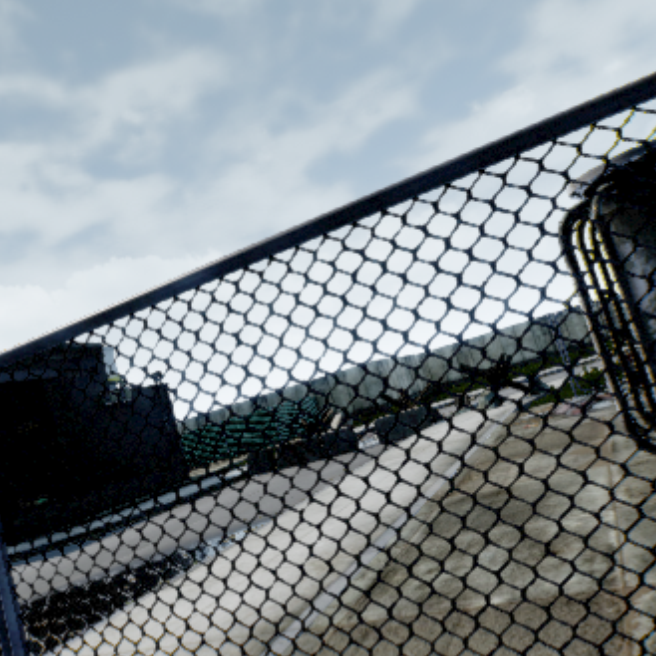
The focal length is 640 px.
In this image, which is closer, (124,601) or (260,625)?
(260,625)

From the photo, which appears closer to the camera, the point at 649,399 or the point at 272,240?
the point at 272,240

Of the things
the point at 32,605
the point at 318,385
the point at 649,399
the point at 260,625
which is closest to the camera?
the point at 260,625

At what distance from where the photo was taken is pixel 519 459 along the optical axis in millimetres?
9609

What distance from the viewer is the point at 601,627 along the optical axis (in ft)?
11.6

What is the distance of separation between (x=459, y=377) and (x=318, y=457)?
3179 centimetres

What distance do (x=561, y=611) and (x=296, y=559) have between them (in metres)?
3.82

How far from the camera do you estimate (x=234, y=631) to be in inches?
204

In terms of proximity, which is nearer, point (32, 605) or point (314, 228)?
point (314, 228)

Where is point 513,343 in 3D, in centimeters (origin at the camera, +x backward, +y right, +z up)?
(-5043, 1426, -133)

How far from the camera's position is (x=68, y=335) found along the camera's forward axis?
2561mm

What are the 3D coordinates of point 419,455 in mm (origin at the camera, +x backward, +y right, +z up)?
(-13543, 1894, -2713)

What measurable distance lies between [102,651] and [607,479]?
208 inches

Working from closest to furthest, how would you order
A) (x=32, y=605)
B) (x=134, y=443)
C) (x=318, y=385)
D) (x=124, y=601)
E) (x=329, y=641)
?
(x=329, y=641), (x=124, y=601), (x=32, y=605), (x=134, y=443), (x=318, y=385)

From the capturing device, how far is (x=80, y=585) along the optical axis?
34.7 feet

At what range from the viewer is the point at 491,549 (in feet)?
18.1

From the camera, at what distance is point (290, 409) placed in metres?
39.3

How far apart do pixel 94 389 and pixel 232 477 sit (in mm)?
8586

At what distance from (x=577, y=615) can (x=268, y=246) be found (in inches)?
118

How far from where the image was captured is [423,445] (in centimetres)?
1528

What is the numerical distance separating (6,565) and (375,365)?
3917cm

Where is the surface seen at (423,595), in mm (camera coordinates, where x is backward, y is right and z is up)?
(-4823, 706, -2017)

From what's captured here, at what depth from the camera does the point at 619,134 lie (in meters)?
1.84
